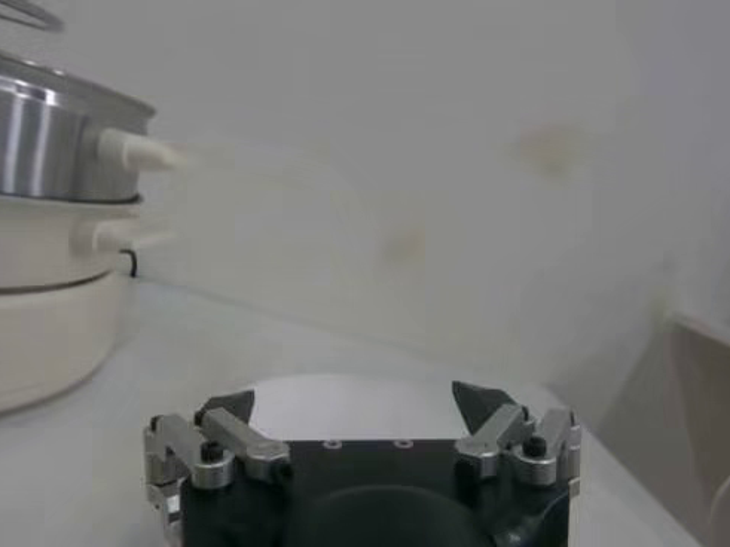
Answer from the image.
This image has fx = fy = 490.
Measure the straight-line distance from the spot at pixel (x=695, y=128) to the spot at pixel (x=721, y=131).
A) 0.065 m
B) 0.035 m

B

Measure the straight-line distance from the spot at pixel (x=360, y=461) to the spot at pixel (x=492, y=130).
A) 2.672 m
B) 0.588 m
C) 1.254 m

B

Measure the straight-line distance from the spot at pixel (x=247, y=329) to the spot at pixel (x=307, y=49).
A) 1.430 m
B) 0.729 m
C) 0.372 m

C

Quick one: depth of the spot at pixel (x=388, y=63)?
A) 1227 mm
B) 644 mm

B

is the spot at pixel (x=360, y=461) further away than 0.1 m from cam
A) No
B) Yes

B

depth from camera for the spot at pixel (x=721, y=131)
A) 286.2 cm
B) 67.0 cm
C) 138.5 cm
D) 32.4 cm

B

